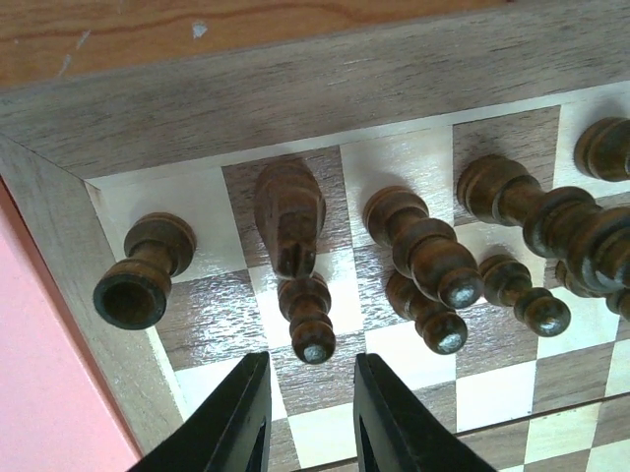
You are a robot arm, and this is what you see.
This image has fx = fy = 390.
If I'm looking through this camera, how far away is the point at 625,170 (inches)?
The distance between the lens and the point at 625,170 is 3.8 in.
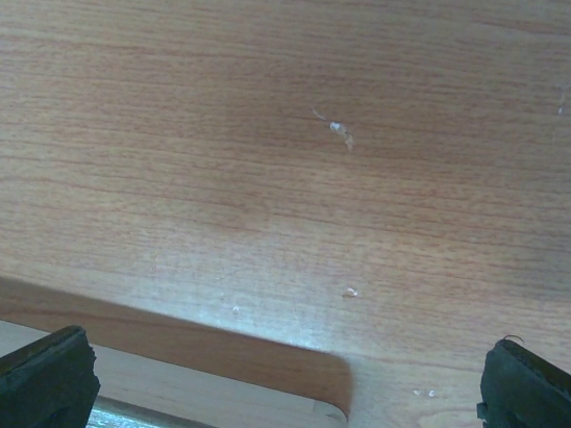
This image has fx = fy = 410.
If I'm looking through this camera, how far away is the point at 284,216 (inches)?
The distance between the lens and the point at 284,216 is 4.6 in.
